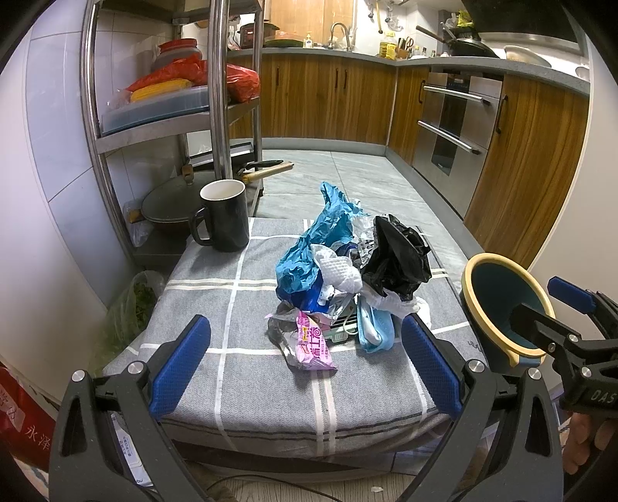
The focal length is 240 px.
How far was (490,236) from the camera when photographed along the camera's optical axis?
64.8 cm

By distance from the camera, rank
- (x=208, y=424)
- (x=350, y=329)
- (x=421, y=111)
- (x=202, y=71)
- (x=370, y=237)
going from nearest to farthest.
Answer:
(x=208, y=424) → (x=350, y=329) → (x=370, y=237) → (x=202, y=71) → (x=421, y=111)

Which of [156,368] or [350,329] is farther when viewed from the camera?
[350,329]

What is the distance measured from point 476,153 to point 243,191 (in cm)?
85.8

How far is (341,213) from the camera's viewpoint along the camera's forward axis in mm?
338

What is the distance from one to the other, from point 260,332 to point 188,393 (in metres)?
0.13

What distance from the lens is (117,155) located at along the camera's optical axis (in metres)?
0.48

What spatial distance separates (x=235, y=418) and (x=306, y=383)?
0.312 ft

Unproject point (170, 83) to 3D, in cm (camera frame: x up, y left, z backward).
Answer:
(36.3, 29.0, -35.0)

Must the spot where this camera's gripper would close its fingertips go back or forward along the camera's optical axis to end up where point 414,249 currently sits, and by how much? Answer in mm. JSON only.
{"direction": "forward", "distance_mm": 98}

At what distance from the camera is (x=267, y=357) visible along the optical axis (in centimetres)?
27.6

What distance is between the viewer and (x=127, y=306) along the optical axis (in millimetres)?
423

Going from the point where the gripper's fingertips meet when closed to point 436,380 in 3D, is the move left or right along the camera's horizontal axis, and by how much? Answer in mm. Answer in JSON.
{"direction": "right", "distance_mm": 50}

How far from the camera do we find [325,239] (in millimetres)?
327

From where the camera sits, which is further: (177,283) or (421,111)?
(421,111)

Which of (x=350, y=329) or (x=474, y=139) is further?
(x=474, y=139)

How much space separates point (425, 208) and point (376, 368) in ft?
3.39

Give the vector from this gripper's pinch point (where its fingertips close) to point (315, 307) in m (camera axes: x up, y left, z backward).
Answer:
(-0.034, -0.013, -0.166)

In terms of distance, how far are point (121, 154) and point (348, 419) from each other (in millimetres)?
819

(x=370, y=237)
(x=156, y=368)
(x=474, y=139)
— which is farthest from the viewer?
(x=474, y=139)

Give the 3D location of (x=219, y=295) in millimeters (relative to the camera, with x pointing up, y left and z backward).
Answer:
(-66, 133, -348)

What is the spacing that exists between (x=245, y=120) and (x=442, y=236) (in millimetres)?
1481

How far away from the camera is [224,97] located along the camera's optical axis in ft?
1.17

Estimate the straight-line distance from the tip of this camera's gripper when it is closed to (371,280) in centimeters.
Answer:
17.4

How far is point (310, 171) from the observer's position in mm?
1339

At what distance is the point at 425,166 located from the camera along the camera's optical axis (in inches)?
43.12

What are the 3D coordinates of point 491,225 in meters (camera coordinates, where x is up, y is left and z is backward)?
(0.097, -0.646, -0.638)
